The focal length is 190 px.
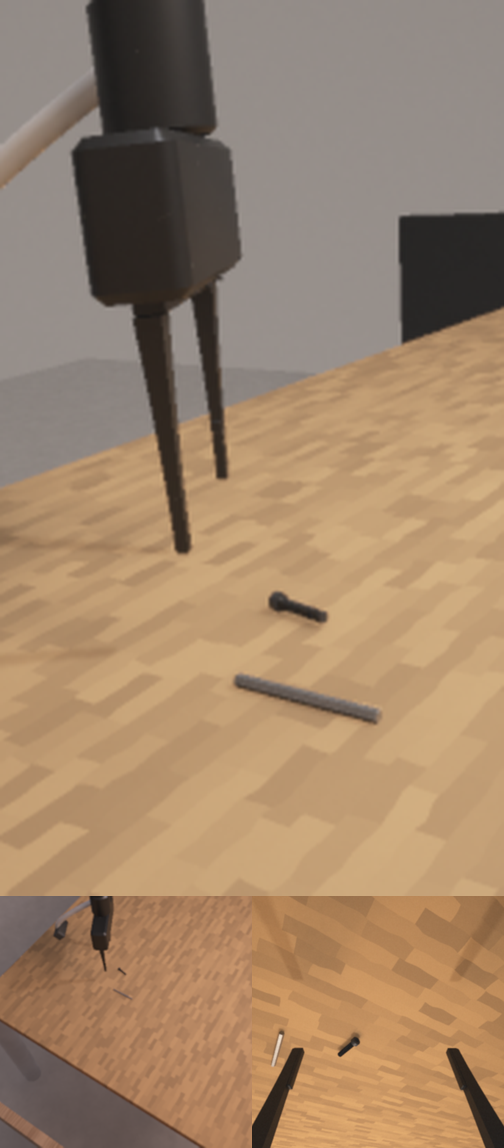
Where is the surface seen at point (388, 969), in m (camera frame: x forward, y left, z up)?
(0.149, -0.008, 0.040)

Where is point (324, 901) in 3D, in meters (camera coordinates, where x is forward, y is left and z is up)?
(0.117, 0.033, 0.073)

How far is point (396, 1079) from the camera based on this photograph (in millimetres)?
256

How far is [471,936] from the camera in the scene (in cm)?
13.5

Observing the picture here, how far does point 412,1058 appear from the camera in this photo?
0.226m

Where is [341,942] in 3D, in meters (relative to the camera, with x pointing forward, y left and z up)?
(0.134, 0.026, 0.055)

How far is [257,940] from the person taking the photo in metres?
0.130

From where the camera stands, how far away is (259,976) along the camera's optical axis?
5.86 inches

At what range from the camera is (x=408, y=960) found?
0.144 m

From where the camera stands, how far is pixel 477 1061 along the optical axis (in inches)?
9.15

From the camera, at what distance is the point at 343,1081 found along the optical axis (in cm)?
25.9

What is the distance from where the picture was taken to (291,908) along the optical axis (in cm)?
11.9
